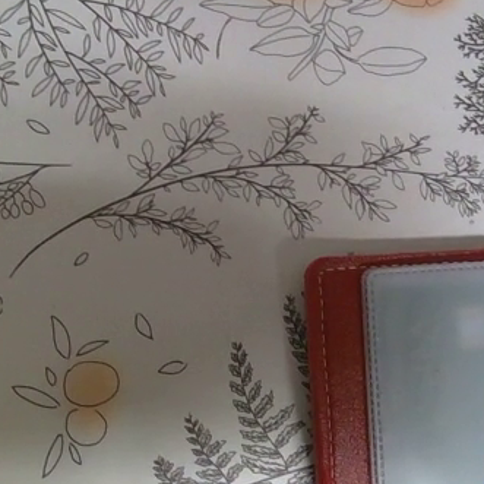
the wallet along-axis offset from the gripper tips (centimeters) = 5.2
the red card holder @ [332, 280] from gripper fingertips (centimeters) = 5.7
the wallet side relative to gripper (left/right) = right
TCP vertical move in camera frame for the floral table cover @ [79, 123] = up
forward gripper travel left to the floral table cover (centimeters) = 7.0
